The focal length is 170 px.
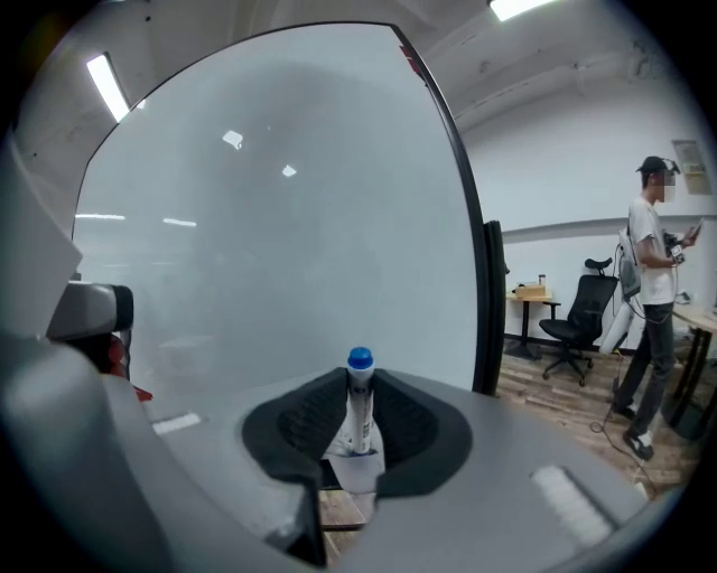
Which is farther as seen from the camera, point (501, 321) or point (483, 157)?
point (483, 157)

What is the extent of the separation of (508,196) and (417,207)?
254.6 centimetres

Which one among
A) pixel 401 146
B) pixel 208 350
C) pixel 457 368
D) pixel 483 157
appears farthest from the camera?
pixel 483 157

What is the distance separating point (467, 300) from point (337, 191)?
200 mm

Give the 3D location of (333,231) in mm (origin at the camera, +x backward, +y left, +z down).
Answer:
(-170, 27, -55)

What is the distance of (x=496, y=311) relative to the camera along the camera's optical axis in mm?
184

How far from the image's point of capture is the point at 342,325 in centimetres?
17.7

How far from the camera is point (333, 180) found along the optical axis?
0.547 feet

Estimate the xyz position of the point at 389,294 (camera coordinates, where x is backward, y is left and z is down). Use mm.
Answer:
(-180, -32, 12)

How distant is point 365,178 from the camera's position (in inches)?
6.69

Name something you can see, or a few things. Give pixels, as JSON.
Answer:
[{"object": "standing person", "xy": [655, 280]}, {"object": "office chair", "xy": [577, 315]}, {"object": "blue cap", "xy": [360, 358]}]

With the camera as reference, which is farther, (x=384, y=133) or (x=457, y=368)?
(x=457, y=368)

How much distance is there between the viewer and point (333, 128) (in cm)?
16.2

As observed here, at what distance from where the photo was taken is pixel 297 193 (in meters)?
0.162

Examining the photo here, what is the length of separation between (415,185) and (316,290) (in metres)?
0.164

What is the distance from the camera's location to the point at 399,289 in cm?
18.1

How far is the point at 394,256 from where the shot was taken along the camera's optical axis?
0.178 meters

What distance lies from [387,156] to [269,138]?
0.144 m
